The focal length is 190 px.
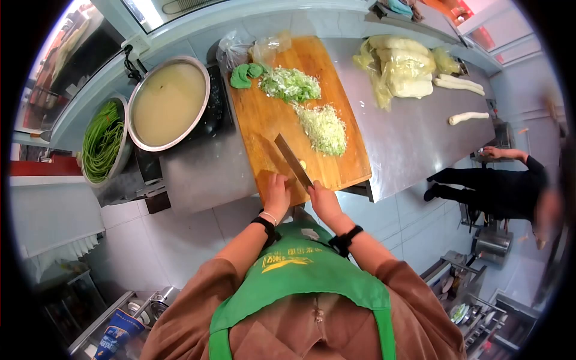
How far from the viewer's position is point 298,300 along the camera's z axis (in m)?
0.191

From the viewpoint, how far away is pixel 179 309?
0.167 meters

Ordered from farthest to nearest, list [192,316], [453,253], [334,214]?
[453,253] > [334,214] > [192,316]

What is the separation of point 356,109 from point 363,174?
28.3cm

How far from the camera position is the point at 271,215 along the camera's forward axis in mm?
517

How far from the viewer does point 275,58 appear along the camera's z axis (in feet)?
2.041

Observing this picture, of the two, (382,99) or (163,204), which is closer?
(382,99)

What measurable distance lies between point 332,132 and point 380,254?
16.90 inches

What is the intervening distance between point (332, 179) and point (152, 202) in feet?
4.942

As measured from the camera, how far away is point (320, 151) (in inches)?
25.78

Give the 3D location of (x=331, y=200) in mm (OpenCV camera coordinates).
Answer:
(107, 54, 493)

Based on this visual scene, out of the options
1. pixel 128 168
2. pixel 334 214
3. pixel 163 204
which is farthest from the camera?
pixel 163 204

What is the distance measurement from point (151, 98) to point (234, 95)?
0.314m

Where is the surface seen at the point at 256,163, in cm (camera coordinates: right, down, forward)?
(-12.2, -5.7, 62.8)

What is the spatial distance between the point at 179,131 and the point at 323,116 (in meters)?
0.484

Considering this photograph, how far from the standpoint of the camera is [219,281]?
0.271 m

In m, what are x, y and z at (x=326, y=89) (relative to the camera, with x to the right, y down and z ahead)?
(0.134, -0.354, 0.650)

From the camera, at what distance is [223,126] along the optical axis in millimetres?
633

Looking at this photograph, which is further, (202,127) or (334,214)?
(202,127)

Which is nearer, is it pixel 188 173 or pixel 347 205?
pixel 188 173

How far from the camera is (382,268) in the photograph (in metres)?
0.344

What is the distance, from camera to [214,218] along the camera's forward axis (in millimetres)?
1377

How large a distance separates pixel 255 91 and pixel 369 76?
52.3 centimetres
